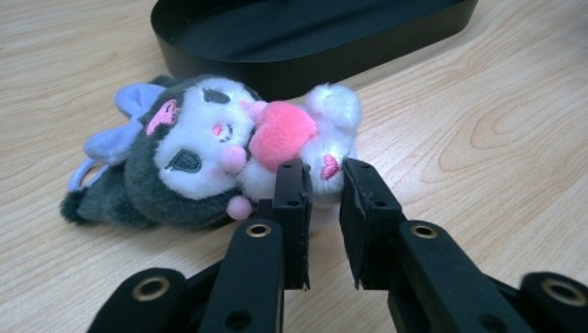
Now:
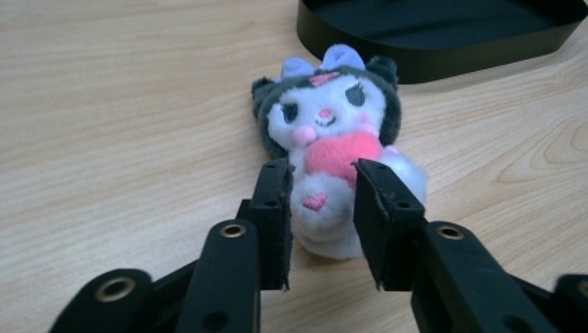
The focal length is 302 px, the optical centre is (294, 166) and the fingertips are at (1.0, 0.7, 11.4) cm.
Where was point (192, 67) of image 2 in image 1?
[25, 124]
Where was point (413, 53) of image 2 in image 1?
[281, 65]
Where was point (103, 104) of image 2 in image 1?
out of view
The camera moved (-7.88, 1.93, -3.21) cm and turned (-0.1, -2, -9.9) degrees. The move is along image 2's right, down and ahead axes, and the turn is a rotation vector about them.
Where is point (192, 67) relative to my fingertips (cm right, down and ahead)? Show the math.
Match in image 1: (25, 124)
Lens distortion: small
Corrected for the turn = (25, 124) rotated by (0.1, 2, 9.9) degrees = (54, 81)
Disparity in x = 54 − 192 = -138 px
Pixels from centre = 54 − 294 = -240 px
Depth = (focal length × move right − pixels from centre × move ahead) ÷ disparity = (302 × (-7.88) − (-240) × (-3.21)) ÷ (-138) = (-2379.76 − 770.4) ÷ (-138) = -3150.16 ÷ (-138) = 22.8 cm
Right of the camera ≈ -7.8 cm
Down from the camera ≈ -7.6 cm
From the fingertips = (right, down, depth) − fingertips = (-7.8, -7.6, 22.8) − (1.0, 0.7, 11.4) = (-8.8, -8.3, 11.4) cm
If I closed now, would that point be between the fingertips? no
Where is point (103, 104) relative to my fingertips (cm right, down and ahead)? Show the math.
Match in image 1: out of view, so can't triangulate
Estimated depth ≈ 19.4 cm
Right of the camera = (x − centre x) × depth ÷ focal length = (103 − 294) × 19.4 ÷ 302 = -12.3 cm
Down from the camera = (y − centre y) × depth ÷ focal length = (104 − 166) × 19.4 ÷ 302 = -4.0 cm
From the fingertips = (right, down, depth) − fingertips = (-12.3, -4.0, 19.4) − (1.0, 0.7, 11.4) = (-13.3, -4.7, 8.0) cm
If I closed now, would that point be between the fingertips? no
